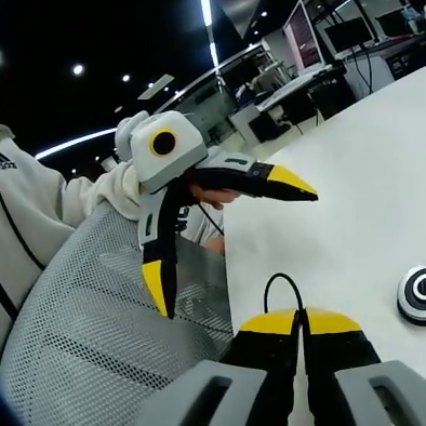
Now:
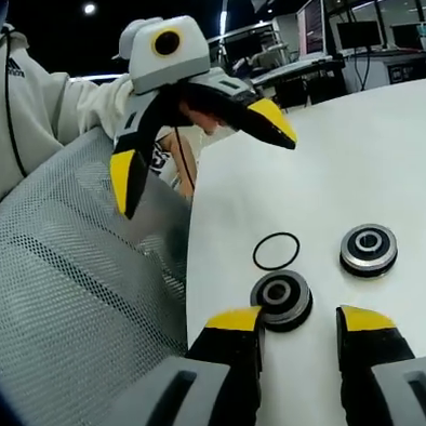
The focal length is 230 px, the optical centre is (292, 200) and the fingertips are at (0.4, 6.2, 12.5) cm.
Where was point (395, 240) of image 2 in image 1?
out of view
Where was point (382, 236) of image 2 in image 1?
out of view
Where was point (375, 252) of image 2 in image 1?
out of view
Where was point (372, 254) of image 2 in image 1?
out of view
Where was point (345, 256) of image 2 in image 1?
[404, 307]
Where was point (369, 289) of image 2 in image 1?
out of view
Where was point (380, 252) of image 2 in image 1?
out of view
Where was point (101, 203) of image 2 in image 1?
[127, 275]
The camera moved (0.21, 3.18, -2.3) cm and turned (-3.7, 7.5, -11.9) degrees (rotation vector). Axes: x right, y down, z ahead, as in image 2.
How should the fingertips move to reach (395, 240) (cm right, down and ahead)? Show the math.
Match in image 1: out of view, so can't triangulate
Estimated depth ≈ 14.9 cm
Right of the camera ≈ 7.3 cm
Down from the camera ≈ 2.8 cm
From the fingertips = (right, down, depth) - fingertips = (7.3, 2.8, 14.9) - (0.4, 6.2, 12.5) = (6.9, -3.4, 2.4) cm
Between the fingers? no
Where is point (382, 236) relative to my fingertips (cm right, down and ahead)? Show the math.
Match in image 1: out of view, so can't triangulate
Estimated depth ≈ 15.6 cm
Right of the camera ≈ 6.5 cm
Down from the camera ≈ 2.6 cm
From the fingertips = (right, down, depth) - fingertips = (6.5, 2.6, 15.6) - (0.4, 6.2, 12.5) = (6.1, -3.6, 3.1) cm
Between the fingers? no
